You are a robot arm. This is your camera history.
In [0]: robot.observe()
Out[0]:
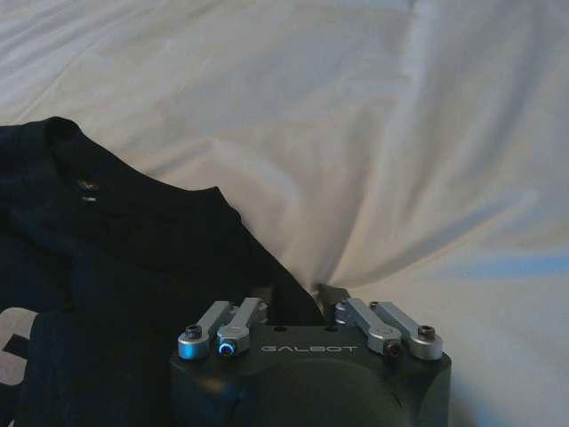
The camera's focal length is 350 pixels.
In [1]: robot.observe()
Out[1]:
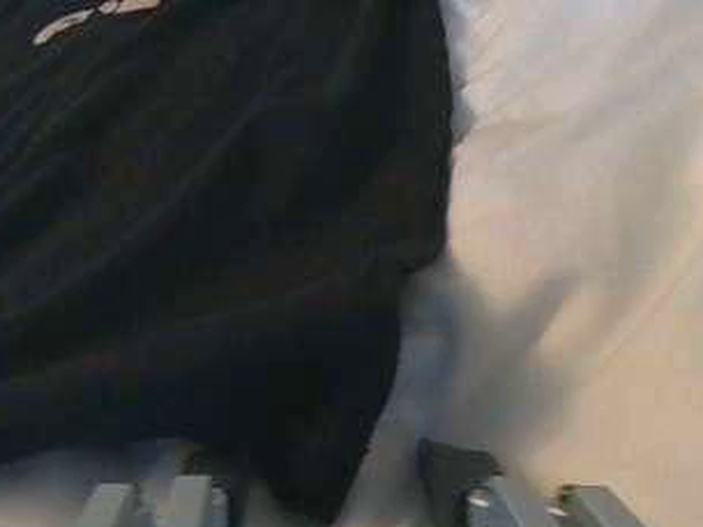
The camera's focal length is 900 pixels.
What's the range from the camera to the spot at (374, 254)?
approx. 27.5 cm

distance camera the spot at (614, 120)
approx. 28.7 cm

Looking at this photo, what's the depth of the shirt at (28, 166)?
approx. 40.5 cm

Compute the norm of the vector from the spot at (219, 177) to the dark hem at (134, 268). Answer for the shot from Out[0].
approx. 9.6 cm

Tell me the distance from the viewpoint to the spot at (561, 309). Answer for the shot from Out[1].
approx. 23.2 cm

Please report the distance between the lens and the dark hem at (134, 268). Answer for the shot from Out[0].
approx. 20.9 cm

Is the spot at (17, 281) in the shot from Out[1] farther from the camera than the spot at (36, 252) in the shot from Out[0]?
yes

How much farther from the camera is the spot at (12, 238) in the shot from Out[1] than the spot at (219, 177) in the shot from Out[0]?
9.9 cm

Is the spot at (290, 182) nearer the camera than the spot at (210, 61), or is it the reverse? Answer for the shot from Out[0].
the spot at (290, 182)

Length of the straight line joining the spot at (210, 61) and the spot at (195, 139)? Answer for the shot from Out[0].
approx. 11.8 cm

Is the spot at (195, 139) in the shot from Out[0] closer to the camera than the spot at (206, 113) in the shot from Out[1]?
yes

